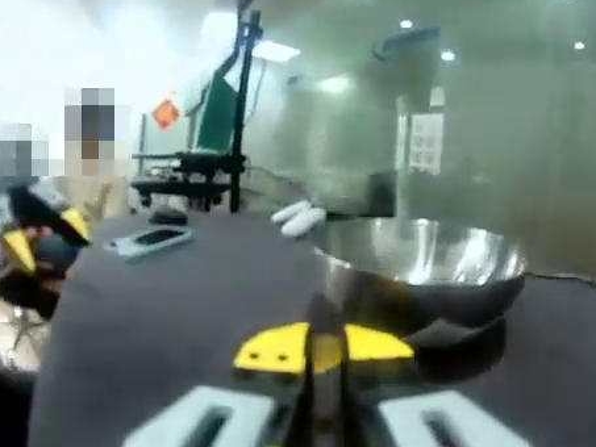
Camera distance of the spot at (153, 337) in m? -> 0.203 m
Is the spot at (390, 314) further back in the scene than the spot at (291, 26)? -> No
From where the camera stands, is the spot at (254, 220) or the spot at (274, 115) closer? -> The spot at (254, 220)
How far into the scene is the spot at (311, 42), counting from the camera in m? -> 0.992 m
